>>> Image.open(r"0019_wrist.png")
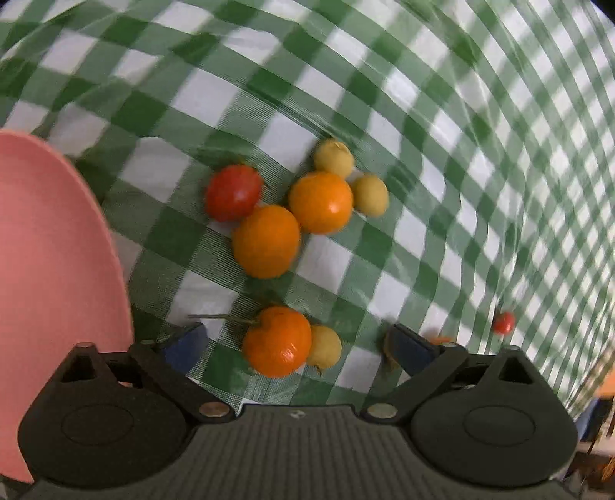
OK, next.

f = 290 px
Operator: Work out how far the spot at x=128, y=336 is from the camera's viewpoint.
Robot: From the lens, the spot at x=128, y=336 is about 114 mm away.
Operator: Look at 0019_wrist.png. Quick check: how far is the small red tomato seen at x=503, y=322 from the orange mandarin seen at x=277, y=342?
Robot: Between the small red tomato seen at x=503, y=322 and the orange mandarin seen at x=277, y=342, the distance is 305 mm.
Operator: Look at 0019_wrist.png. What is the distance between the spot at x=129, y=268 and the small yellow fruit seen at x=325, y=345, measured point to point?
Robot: From the spot at x=129, y=268 to the small yellow fruit seen at x=325, y=345 it is 125 mm.
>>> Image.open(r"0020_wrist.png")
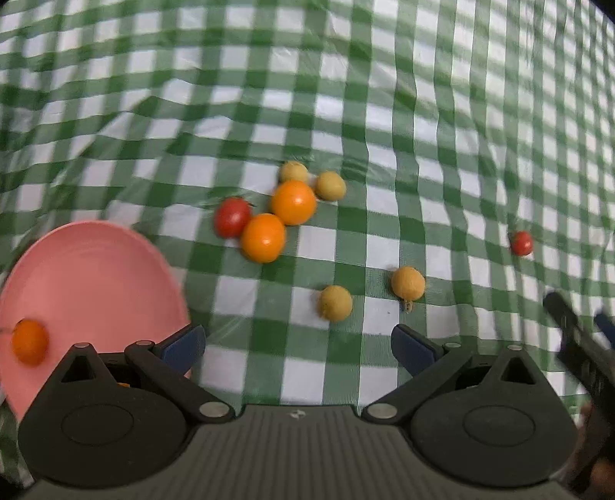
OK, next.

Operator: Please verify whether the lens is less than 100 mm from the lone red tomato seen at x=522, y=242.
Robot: nope
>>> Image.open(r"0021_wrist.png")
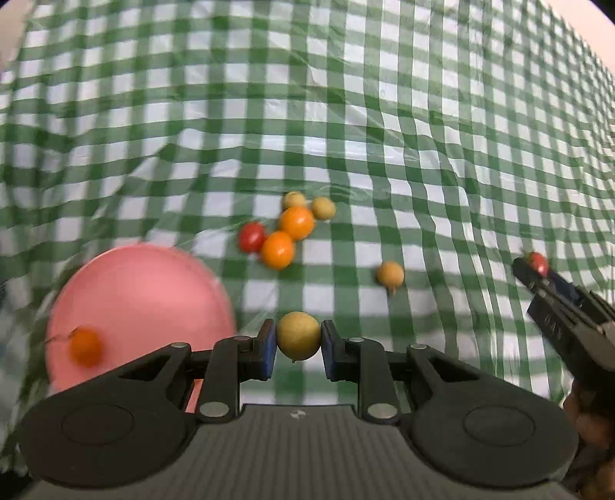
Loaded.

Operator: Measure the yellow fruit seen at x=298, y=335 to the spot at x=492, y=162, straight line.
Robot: As the crow flies, the yellow fruit seen at x=298, y=335 to the spot at x=492, y=162 is 479 mm.
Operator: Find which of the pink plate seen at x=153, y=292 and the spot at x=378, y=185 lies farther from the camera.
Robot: Between the pink plate seen at x=153, y=292 and the spot at x=378, y=185, the one lying at greater depth is the spot at x=378, y=185.
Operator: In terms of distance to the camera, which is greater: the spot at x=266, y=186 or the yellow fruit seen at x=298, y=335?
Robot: Out of the spot at x=266, y=186 and the yellow fruit seen at x=298, y=335, the one further from the camera is the spot at x=266, y=186.
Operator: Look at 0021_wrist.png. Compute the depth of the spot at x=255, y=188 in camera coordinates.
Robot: Looking through the camera, the spot at x=255, y=188 is about 350 mm away.
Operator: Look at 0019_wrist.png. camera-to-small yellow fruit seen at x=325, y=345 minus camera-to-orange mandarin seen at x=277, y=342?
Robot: Compared with the orange mandarin seen at x=277, y=342, the small yellow fruit seen at x=325, y=345 is farther from the lens by 24 mm.
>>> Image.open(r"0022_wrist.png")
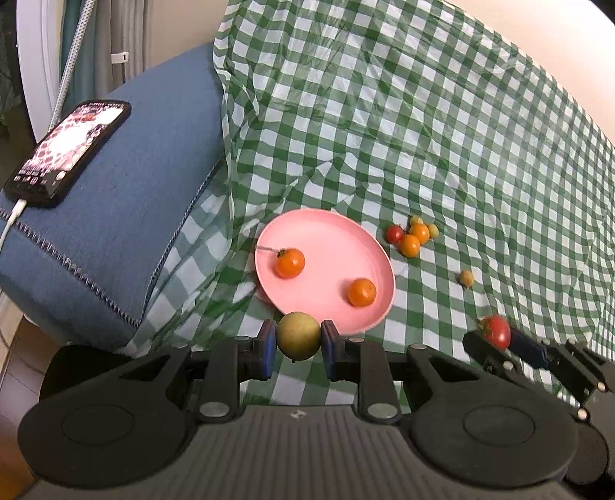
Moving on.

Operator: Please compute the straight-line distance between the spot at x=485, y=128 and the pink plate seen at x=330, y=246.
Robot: The estimated distance from the pink plate seen at x=330, y=246 to the spot at x=485, y=128 is 536 mm.
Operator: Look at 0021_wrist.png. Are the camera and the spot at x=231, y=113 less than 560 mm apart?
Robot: yep
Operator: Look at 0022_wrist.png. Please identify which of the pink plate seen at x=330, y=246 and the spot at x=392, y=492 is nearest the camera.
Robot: Of the pink plate seen at x=330, y=246 and the spot at x=392, y=492, the shallower in depth is the spot at x=392, y=492.
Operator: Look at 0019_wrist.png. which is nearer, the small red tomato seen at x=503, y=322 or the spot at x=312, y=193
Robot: Of the two, the small red tomato seen at x=503, y=322 and the spot at x=312, y=193, the one nearest the camera is the spot at x=312, y=193.
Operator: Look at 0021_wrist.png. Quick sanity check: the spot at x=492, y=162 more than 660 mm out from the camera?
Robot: nope
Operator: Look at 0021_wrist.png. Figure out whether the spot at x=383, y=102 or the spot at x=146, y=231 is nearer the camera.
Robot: Depth-wise, of the spot at x=146, y=231 and the spot at x=383, y=102, the nearer is the spot at x=146, y=231.
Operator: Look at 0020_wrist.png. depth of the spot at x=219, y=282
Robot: The distance between the lens and the spot at x=219, y=282 is 219 mm.
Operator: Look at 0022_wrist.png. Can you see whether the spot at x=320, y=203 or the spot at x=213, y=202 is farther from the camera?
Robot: Out of the spot at x=320, y=203 and the spot at x=213, y=202, the one further from the camera is the spot at x=320, y=203.
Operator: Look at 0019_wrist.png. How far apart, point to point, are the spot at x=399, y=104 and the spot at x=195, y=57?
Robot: The 3D distance between the spot at x=399, y=104 and the spot at x=195, y=57 comes to 174 mm.
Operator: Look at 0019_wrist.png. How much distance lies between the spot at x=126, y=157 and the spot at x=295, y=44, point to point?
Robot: In the real scene, the spot at x=126, y=157 and the spot at x=295, y=44 are separated by 153 mm, point to point.
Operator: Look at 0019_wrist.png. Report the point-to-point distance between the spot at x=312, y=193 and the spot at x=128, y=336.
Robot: distance from the spot at x=312, y=193 to the spot at x=128, y=336 is roughly 124 mm
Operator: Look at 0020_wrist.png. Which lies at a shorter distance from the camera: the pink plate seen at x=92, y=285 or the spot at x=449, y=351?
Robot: Checking the pink plate seen at x=92, y=285 against the spot at x=449, y=351, the one with less depth is the spot at x=449, y=351.
